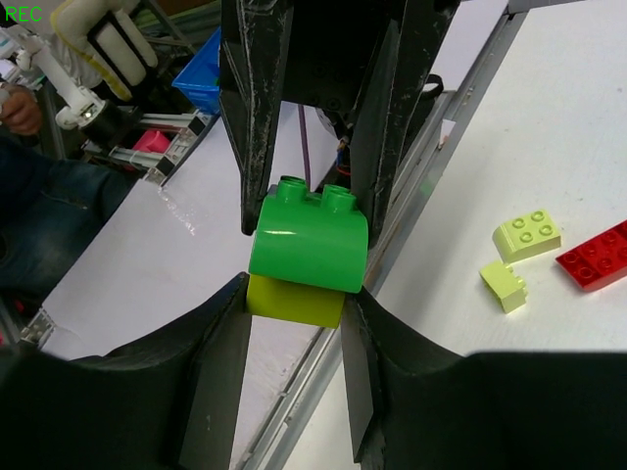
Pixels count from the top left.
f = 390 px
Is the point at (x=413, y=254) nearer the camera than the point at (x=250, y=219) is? Nope
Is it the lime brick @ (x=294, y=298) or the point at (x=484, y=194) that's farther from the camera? point at (x=484, y=194)
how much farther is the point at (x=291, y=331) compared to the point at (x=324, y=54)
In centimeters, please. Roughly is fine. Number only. 26
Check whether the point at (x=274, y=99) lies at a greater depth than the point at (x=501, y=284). Nope
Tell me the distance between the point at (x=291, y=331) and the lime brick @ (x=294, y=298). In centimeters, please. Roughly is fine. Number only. 30
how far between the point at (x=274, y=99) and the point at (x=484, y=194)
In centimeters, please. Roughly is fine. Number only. 33
